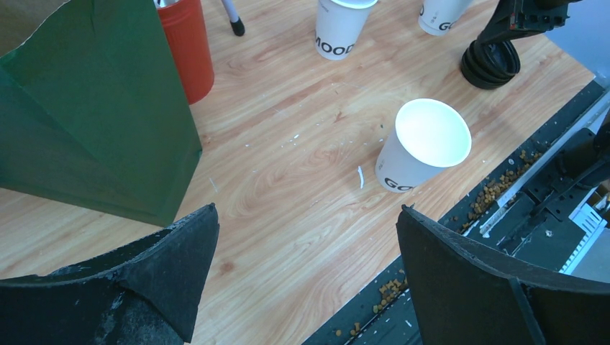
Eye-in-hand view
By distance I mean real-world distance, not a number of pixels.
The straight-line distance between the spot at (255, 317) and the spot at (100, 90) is twenty-seven centimetres.
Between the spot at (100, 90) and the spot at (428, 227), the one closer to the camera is the spot at (428, 227).
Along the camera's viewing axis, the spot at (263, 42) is fifty-one centimetres out.
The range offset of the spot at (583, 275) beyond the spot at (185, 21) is nine centimetres.
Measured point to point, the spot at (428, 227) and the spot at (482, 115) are forty-eight centimetres apart.
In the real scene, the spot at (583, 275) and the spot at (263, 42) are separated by fifty-eight centimetres, point to point.
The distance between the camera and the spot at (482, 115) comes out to fifty-one centimetres.
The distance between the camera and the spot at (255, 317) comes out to thirty-four centimetres.
